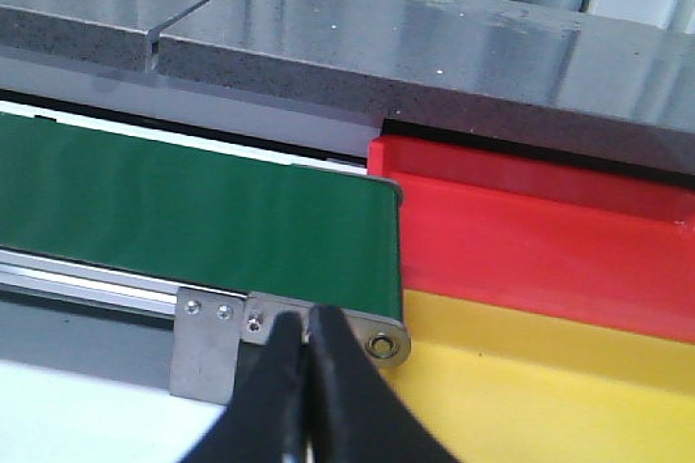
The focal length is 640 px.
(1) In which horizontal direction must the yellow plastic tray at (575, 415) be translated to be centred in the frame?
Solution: left
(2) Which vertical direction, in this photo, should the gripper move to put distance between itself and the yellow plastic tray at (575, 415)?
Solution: up
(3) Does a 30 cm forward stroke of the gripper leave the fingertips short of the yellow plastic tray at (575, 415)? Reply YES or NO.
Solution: NO
